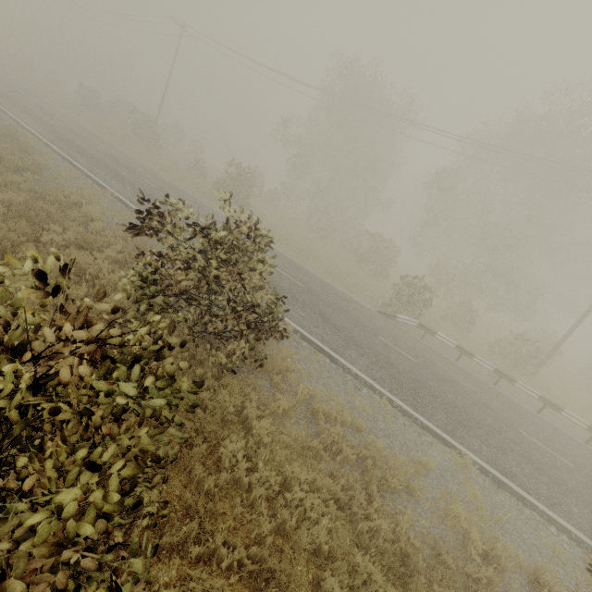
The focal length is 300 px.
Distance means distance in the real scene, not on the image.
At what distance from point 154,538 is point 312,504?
2.53 meters

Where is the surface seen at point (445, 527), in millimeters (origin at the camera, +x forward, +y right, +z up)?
(5863, 2959, -4590)

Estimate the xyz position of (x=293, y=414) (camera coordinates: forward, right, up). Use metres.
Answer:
(6.61, -0.05, -2.66)

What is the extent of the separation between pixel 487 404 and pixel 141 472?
13.1 meters

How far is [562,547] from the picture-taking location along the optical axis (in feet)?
21.7

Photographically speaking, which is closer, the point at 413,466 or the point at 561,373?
the point at 413,466

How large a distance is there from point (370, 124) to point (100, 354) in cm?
3334

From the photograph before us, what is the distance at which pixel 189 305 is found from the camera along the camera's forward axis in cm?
563

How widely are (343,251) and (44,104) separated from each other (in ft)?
101

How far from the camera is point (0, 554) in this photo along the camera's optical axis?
5.21 ft

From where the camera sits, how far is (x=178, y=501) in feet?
14.4

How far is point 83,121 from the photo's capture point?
2938cm

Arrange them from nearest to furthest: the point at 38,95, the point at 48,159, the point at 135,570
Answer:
the point at 135,570 < the point at 48,159 < the point at 38,95

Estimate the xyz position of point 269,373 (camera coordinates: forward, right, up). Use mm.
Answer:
(7672, -683, -2002)

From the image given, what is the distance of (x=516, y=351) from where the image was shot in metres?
17.9

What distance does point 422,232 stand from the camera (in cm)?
2788

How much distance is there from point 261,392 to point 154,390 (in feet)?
16.8

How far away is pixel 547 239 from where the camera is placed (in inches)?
991

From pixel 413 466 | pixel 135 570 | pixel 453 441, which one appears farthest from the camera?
pixel 453 441

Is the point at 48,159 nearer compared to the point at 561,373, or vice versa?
the point at 48,159

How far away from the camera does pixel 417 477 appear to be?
6.73 metres

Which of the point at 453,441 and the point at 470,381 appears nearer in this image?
the point at 453,441

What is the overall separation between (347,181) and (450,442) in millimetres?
24730
